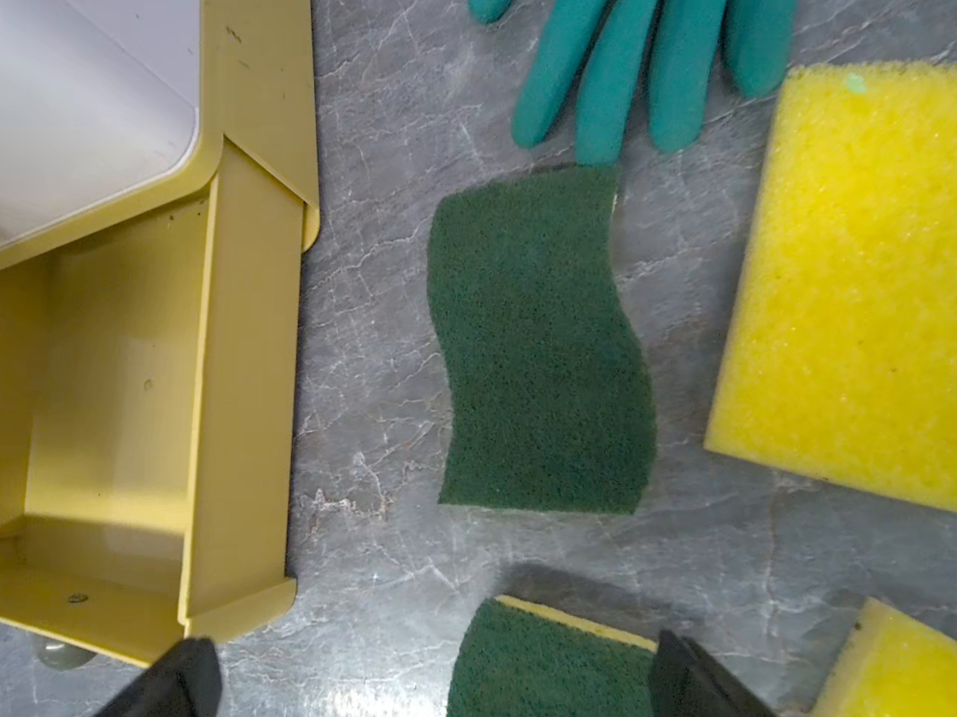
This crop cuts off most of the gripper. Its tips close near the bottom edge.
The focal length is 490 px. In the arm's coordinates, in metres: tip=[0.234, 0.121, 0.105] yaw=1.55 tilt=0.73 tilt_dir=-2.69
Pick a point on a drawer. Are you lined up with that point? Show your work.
Drawer: pixel (241, 388)
Spot straight below the gripper: (528, 584)
Error right in the image ≈ -0.101 m
Error up in the image ≈ 0.068 m
Image right, in the arm's axes = (cos(yaw), sin(yaw)) = (cos(1.55), sin(1.55)) = (0.021, 1.000)
Image up, in the arm's axes = (-sin(yaw), cos(yaw)) = (-1.000, 0.021)
Move = error right × image right + error up × image up = -0.101 × (0.021, 1.000) + 0.068 × (-1.000, 0.021) = (-0.070, -0.100) m
Target = tip + move = (0.234, 0.121) + (-0.070, -0.100) = (0.164, 0.021) m
Distance to move = √((-0.070)² + (-0.100)²) = 0.122 m
Lined up (within 0.02 m)? 0.122 ≥ 0.02, so no
